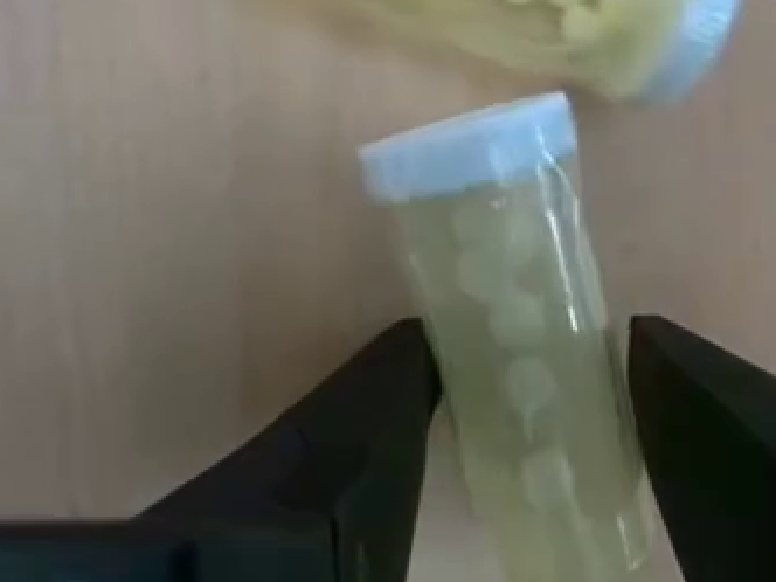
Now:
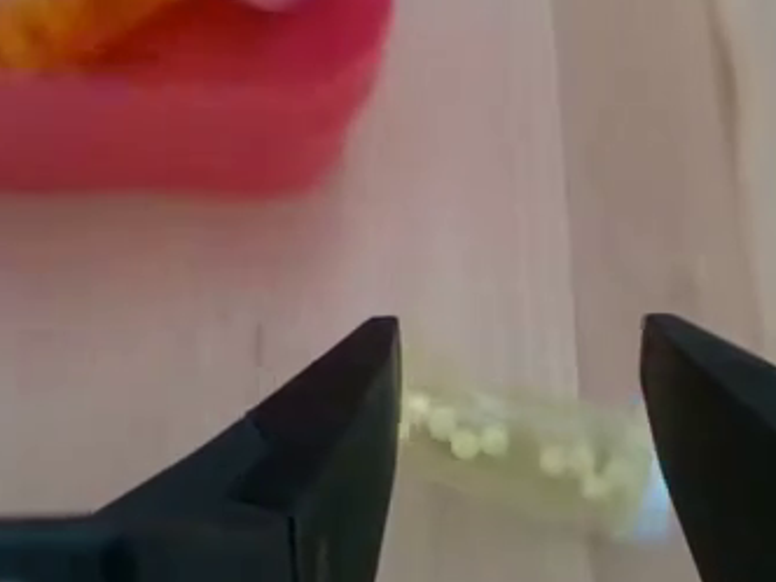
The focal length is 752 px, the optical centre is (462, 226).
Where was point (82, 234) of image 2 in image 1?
out of view
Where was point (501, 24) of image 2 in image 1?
out of view
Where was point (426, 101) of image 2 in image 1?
out of view
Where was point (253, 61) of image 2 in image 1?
out of view
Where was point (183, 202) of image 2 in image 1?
out of view
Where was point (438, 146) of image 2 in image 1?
out of view
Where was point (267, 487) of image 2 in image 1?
on the gripper
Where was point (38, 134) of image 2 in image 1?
out of view
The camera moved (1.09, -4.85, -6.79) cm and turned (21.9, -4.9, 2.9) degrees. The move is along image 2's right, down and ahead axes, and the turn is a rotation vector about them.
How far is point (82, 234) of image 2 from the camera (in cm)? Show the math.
Same point in image 1: out of view, so can't triangulate
Depth by eye ≈ 17.3 cm
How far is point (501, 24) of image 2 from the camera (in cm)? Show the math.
Same point in image 1: out of view, so can't triangulate
Depth by eye ≈ 20.6 cm
